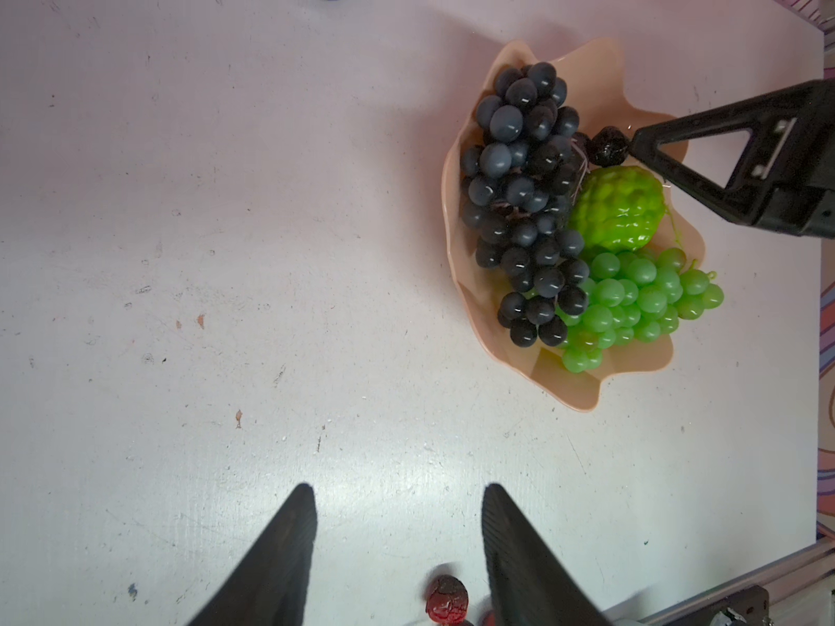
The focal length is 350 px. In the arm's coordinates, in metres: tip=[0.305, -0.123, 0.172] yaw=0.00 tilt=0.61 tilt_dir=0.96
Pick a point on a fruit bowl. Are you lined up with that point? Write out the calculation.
Fruit bowl: at (591, 68)
Where the gripper would land, going straight down: (306, 393)
Error right in the image ≈ 0.200 m
Error up in the image ≈ 0.223 m
Image right, in the arm's axes = (cos(yaw), sin(yaw)) = (cos(0.00), sin(0.00)) = (1.000, 0.000)
Image up, in the arm's axes = (-sin(yaw), cos(yaw)) = (0.000, 1.000)
Move = error right × image right + error up × image up = 0.200 × (1.000, 0.000) + 0.223 × (0.000, 1.000) = (0.200, 0.223) m
Target = tip + move = (0.305, -0.123) + (0.200, 0.223) = (0.505, 0.100) m
Length of the move = √(0.200² + 0.223²) = 0.300 m
Lined up (within 0.02 m)? 0.300 ≥ 0.02, so no
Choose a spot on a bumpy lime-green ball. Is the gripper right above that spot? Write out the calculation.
Bumpy lime-green ball: at (619, 212)
Where the gripper would land, going straight down: (306, 393)
Error right in the image ≈ 0.212 m
Error up in the image ≈ 0.119 m
Image right, in the arm's axes = (cos(yaw), sin(yaw)) = (cos(0.00), sin(0.00)) = (1.000, 0.000)
Image up, in the arm's axes = (-sin(yaw), cos(yaw)) = (0.000, 1.000)
Move = error right × image right + error up × image up = 0.212 × (1.000, 0.000) + 0.119 × (0.000, 1.000) = (0.212, 0.119) m
Target = tip + move = (0.305, -0.123) + (0.212, 0.119) = (0.517, -0.004) m
Length of the move = √(0.212² + 0.119²) = 0.243 m
Lined up (within 0.02 m)? 0.243 ≥ 0.02, so no
